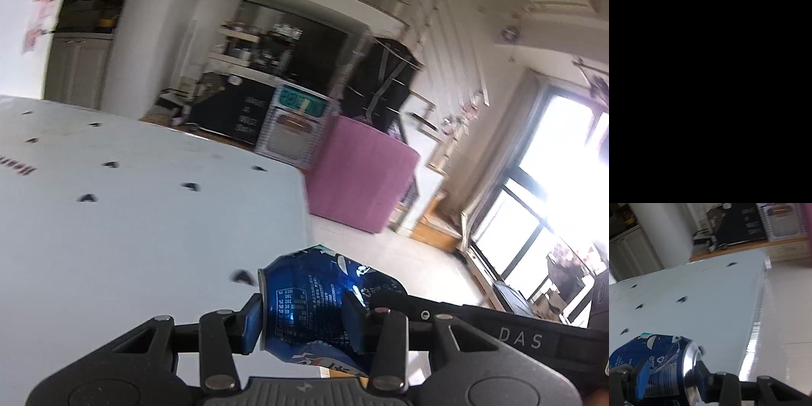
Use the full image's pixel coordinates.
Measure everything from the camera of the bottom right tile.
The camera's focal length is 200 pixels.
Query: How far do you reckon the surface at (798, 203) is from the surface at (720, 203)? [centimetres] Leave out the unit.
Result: 83.3
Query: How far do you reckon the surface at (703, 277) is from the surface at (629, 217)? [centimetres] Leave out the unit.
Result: 227.5
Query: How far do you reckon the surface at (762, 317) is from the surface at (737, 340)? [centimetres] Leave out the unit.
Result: 11.8
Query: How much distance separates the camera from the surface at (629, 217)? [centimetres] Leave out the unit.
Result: 229.5
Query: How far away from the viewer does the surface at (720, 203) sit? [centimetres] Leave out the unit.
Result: 194.1
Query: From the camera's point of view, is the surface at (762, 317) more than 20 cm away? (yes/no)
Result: Yes
